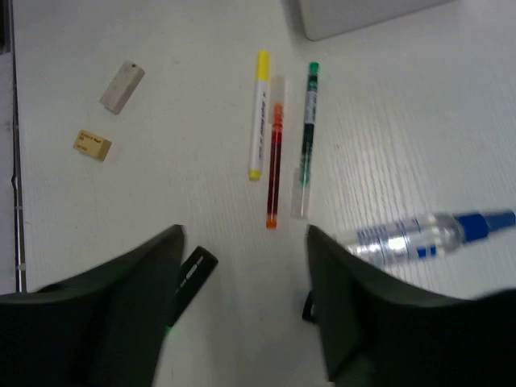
Input: At what distance from the camera does the pale yellow cap @ <264, 56> appear?
A: 12 inches
B: 26 inches
Output: A
